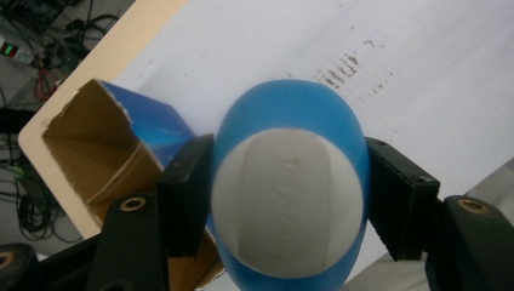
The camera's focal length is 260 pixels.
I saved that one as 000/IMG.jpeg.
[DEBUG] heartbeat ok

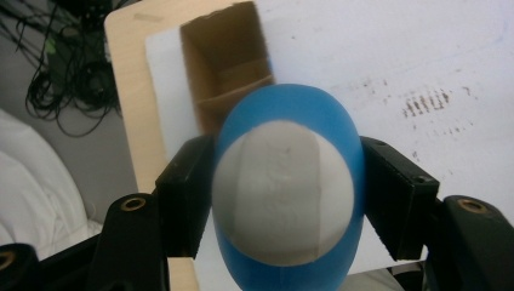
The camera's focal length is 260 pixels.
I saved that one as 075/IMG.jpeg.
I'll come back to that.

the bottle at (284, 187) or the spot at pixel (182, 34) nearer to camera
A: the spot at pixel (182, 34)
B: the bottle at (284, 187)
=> B: the bottle at (284, 187)
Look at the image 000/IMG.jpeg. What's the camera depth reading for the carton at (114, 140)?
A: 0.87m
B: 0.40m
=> B: 0.40m
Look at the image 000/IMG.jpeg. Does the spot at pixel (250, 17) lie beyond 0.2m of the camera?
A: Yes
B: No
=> A: Yes
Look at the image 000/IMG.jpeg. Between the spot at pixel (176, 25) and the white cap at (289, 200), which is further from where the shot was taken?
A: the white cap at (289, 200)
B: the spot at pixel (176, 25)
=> B: the spot at pixel (176, 25)
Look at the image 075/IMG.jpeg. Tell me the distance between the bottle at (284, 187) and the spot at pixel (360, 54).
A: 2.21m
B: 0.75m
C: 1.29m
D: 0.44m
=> D: 0.44m
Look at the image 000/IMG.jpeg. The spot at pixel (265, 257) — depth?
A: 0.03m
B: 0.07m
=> B: 0.07m
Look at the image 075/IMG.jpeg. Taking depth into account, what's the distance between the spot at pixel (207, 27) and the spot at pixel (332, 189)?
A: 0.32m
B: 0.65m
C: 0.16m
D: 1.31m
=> A: 0.32m
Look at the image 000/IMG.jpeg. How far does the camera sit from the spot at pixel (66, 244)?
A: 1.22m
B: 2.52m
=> A: 1.22m
